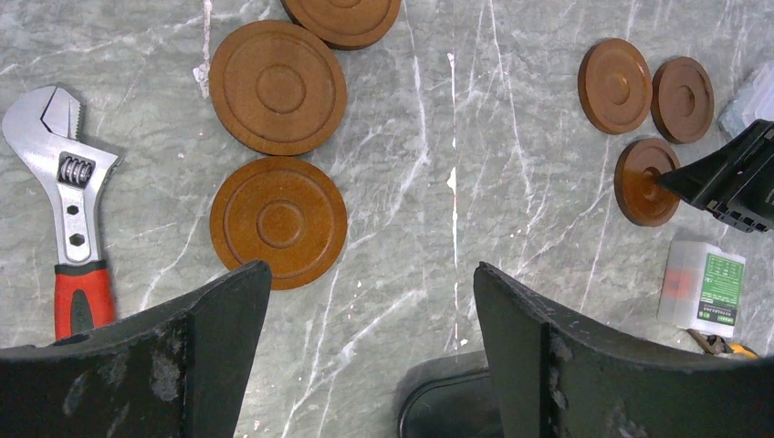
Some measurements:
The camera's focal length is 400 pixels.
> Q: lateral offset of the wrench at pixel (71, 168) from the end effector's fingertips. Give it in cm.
Looks like 21.1 cm left.
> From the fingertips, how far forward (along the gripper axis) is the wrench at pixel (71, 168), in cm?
11.4 cm forward.
